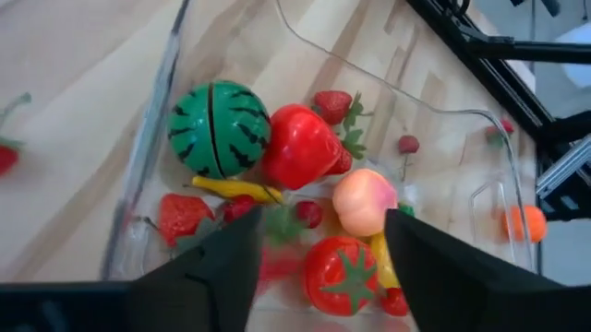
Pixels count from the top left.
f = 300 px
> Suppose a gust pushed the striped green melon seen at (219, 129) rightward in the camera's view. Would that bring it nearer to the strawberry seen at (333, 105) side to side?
Yes.
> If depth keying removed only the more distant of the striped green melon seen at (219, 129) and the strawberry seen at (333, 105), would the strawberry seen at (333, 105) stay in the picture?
No.
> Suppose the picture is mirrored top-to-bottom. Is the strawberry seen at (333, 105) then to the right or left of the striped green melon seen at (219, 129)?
Right.
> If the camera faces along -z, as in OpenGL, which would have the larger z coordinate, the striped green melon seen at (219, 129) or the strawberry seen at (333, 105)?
The striped green melon.
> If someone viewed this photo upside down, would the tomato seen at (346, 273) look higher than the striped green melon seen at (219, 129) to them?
Yes.
